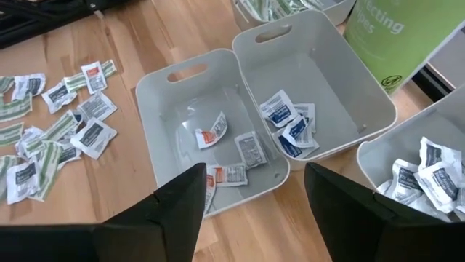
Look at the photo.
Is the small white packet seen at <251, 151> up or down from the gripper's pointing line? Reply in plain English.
The gripper should go down.

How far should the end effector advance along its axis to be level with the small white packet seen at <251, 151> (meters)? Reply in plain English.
0.200 metres or so.

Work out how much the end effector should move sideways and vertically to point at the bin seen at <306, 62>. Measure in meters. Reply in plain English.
Slide 0.102 metres right and 0.023 metres up.

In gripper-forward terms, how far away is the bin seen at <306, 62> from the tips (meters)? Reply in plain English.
About 0.304 metres.

